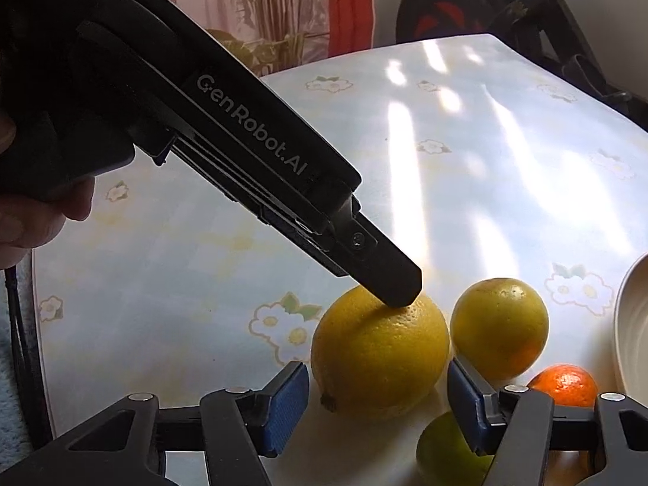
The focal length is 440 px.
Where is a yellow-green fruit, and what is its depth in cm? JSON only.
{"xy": [379, 358], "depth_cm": 13.2}
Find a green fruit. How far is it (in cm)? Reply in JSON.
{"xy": [448, 464], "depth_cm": 13.3}
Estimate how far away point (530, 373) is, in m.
0.209
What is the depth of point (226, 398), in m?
0.092
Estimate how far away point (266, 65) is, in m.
0.744
